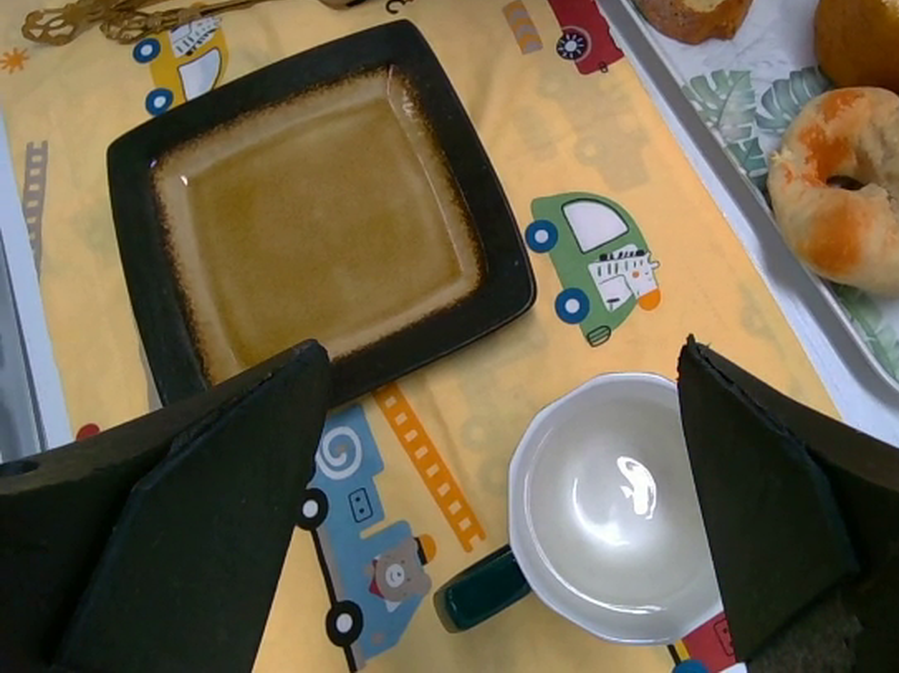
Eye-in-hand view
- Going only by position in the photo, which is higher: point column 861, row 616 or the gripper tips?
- The gripper tips are higher in the photo.
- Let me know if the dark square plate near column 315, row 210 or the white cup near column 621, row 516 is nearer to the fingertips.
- The closer one is the white cup.
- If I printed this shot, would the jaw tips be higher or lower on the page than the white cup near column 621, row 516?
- The jaw tips are higher in the shot.
